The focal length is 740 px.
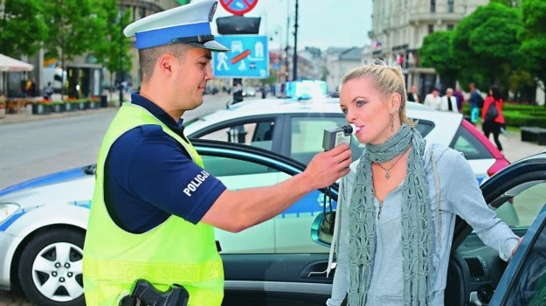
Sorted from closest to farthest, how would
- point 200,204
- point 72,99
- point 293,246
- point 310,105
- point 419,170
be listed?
point 200,204 → point 419,170 → point 293,246 → point 310,105 → point 72,99

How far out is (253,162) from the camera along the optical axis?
448 cm

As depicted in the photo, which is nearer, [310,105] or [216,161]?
[216,161]

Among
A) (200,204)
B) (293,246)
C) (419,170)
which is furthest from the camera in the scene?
(293,246)

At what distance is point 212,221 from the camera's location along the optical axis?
2.02m

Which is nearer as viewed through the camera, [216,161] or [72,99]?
[216,161]

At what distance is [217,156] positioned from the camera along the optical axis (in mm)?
4793

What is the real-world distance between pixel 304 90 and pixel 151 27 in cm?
470

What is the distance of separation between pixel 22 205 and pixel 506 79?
5626 cm

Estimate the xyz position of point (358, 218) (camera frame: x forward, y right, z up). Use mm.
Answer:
(2510, 289, -220)

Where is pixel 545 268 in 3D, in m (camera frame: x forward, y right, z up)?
(2.20, 0.81, -0.34)

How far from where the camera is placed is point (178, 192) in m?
1.98

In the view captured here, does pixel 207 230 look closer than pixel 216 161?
Yes

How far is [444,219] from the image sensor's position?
254 cm

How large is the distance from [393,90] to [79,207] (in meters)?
3.36

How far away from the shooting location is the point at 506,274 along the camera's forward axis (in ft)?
7.31

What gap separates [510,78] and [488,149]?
52.8 metres

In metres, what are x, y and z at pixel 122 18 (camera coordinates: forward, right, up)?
(56.81, -11.50, 10.26)

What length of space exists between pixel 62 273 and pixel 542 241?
403 cm

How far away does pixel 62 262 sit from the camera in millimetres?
5383

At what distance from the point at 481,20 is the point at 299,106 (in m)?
56.2

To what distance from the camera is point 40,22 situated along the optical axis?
32750 millimetres

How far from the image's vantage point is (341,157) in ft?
6.91
